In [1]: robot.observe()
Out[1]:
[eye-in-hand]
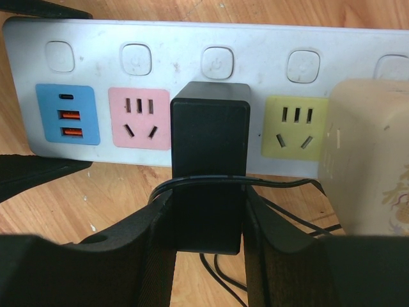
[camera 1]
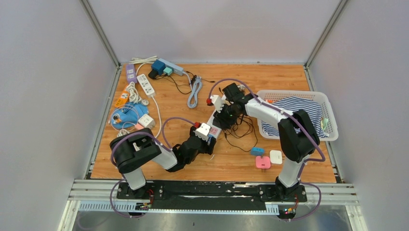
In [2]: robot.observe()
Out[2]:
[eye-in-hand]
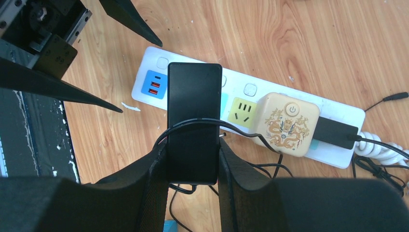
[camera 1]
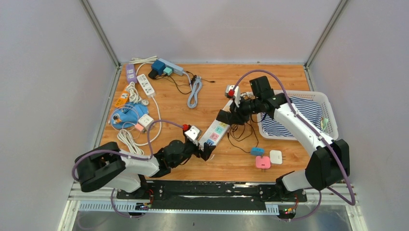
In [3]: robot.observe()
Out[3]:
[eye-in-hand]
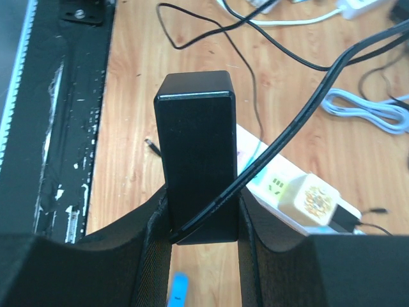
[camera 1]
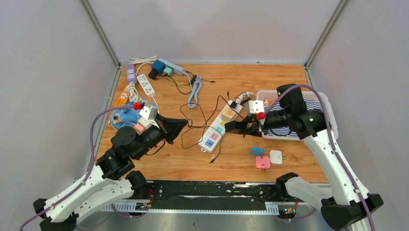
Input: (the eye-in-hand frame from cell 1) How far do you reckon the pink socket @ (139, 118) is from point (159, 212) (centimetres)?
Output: 6.9 centimeters
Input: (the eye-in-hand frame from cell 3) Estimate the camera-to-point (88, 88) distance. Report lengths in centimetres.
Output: 44.4 centimeters
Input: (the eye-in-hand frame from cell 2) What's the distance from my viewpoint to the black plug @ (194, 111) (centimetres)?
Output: 11.4 centimeters
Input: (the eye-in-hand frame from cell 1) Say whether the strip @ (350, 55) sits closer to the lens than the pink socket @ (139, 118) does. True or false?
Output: true
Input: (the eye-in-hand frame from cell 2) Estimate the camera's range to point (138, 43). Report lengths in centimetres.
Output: 32.5 centimeters
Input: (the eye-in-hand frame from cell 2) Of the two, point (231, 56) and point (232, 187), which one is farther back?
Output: point (231, 56)
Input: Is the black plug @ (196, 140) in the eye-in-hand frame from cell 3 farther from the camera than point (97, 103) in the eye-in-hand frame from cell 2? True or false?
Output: false
